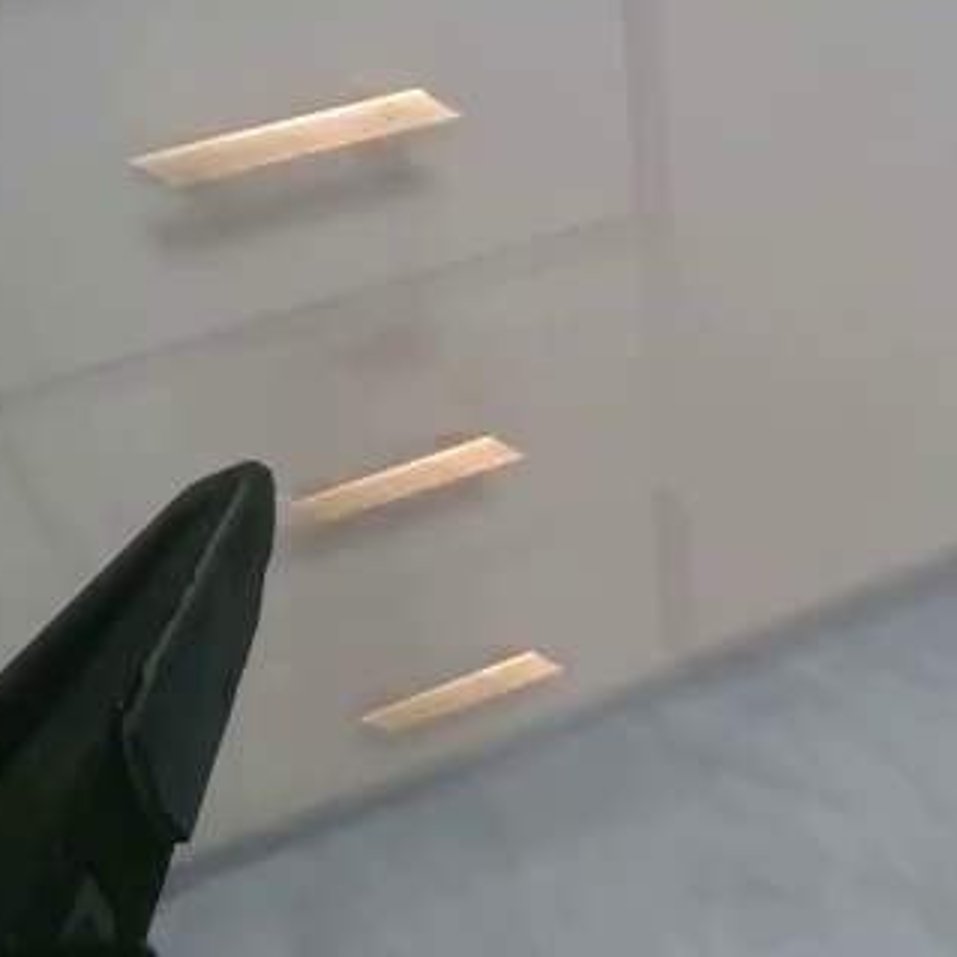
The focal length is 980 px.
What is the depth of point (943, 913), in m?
0.864
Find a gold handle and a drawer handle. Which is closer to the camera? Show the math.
Gold handle: at (481, 454), depth ≈ 71.9 cm
Drawer handle: at (334, 127), depth ≈ 53.2 cm
Comparison: 53.2 < 71.9
Closer: drawer handle
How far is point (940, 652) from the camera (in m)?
1.034
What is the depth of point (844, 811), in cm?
92.5
